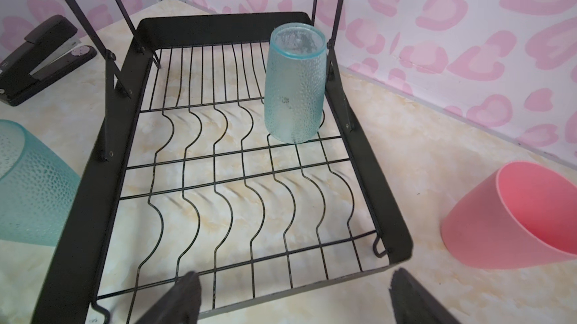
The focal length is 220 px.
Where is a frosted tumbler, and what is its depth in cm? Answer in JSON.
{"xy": [297, 62], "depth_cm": 21.7}
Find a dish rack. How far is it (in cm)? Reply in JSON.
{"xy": [239, 206], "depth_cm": 25.2}
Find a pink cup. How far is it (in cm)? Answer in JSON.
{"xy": [508, 223], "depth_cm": 18.0}
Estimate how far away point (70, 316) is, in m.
0.174
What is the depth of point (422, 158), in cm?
33.1
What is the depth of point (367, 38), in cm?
41.2
